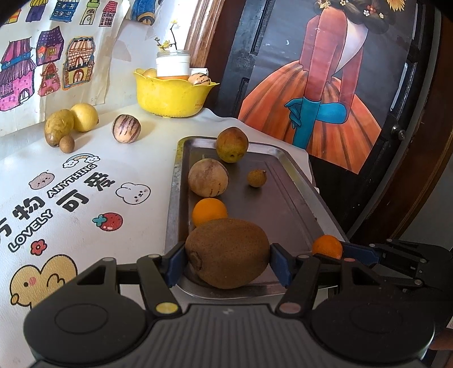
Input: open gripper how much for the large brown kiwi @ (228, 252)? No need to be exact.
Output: 2 in
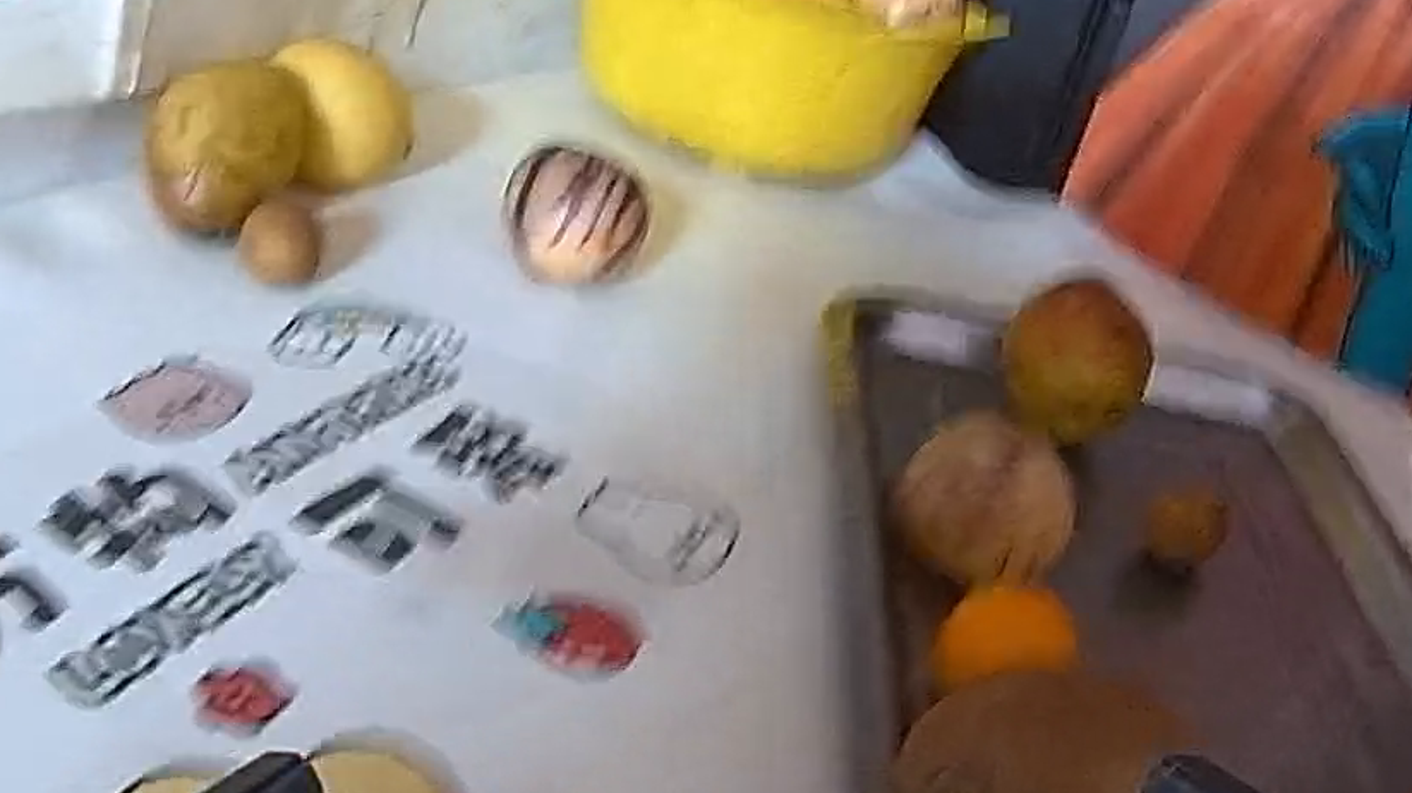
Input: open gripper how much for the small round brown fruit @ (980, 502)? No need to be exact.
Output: 2 in
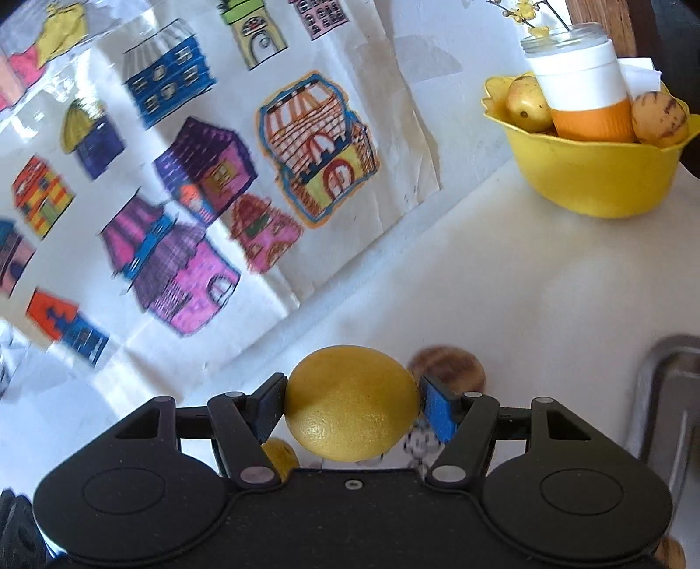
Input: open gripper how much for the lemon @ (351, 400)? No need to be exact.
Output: 2 in
